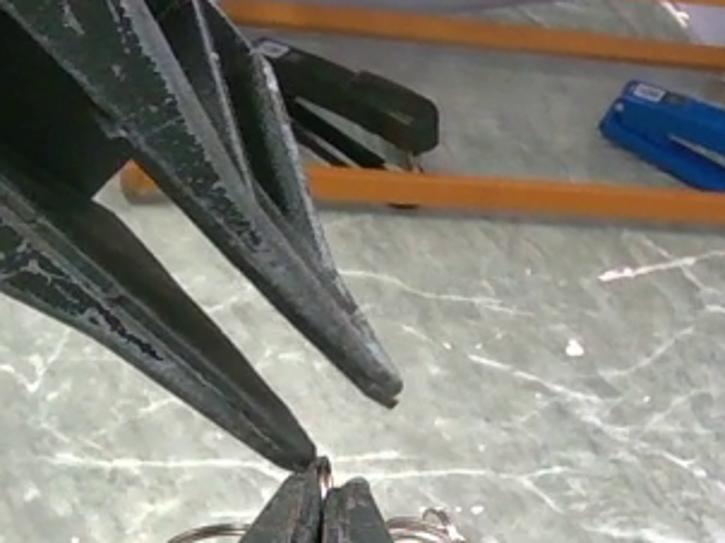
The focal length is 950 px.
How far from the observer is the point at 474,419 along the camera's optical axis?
54.1 centimetres

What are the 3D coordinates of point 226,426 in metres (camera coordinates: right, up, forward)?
(-0.022, -0.025, 0.152)

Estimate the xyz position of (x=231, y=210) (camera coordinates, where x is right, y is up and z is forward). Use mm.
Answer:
(-20, 9, 143)

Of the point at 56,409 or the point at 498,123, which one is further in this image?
the point at 498,123

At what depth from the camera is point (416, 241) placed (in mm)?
623

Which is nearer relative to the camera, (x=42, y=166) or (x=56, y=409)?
(x=42, y=166)

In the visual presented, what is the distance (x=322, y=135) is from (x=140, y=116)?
51.1 cm

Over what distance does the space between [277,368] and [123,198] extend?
157 millimetres

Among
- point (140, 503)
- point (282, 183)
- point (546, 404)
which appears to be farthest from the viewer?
point (546, 404)

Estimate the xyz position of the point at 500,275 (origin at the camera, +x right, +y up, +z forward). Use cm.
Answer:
(8.9, -0.3, 61.7)

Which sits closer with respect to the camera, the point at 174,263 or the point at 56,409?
the point at 56,409

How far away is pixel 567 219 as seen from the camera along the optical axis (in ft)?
2.170

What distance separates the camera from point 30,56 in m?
0.152

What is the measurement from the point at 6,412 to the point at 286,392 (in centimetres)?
15.1

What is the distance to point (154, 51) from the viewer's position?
14.0 centimetres

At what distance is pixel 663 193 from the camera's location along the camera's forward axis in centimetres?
65.2

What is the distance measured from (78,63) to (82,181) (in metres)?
0.032

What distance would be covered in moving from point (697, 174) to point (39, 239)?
626 mm

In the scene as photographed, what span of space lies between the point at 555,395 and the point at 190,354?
1.450 ft

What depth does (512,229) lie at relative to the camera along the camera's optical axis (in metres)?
0.645

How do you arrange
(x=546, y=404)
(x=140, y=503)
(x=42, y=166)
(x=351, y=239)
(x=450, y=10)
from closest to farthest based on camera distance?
(x=42, y=166) < (x=140, y=503) < (x=546, y=404) < (x=351, y=239) < (x=450, y=10)

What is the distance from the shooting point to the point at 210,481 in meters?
0.487

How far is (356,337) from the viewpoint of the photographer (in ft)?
0.502
